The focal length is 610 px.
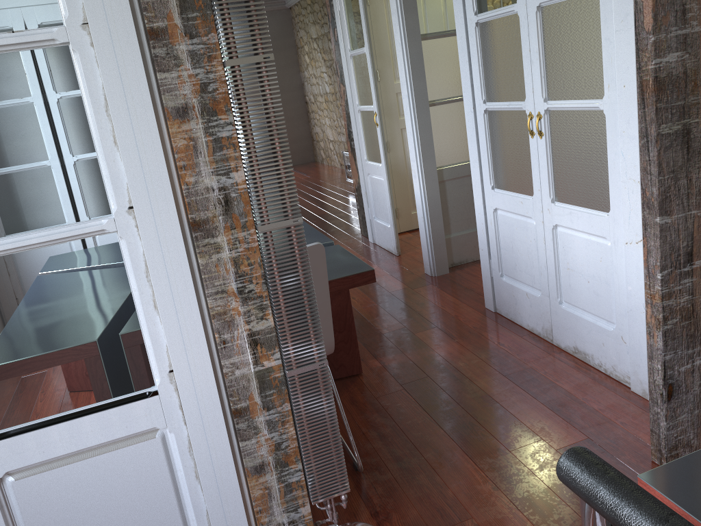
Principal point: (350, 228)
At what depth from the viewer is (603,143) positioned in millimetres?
2368

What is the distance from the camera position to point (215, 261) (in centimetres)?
149

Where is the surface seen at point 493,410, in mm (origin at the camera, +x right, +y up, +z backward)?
(594, -752, -2511)

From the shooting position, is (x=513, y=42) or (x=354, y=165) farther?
(x=354, y=165)

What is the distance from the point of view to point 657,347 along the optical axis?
75.8 inches

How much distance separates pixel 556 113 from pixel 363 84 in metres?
2.36

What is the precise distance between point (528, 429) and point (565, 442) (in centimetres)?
15

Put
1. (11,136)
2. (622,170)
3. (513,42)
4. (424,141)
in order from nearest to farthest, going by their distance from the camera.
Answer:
1. (11,136)
2. (622,170)
3. (513,42)
4. (424,141)

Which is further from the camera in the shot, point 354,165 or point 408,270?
point 354,165

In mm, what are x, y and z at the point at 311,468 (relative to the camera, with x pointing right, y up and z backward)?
(-106, -655, -1656)

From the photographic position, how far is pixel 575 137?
8.26ft

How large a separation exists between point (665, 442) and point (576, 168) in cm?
111

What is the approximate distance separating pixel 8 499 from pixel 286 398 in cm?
71

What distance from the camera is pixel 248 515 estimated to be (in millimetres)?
1675

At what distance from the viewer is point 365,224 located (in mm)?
5459

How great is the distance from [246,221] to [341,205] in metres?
5.58

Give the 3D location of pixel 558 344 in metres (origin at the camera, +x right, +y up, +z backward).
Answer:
(1.01, -0.56, -2.94)

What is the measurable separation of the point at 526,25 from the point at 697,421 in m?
1.69

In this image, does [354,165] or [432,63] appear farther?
[354,165]

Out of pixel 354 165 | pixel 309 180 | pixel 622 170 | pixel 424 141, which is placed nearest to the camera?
pixel 622 170

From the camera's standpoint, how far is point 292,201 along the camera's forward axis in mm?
1521

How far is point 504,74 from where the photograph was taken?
290 centimetres

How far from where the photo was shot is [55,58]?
1.34 meters
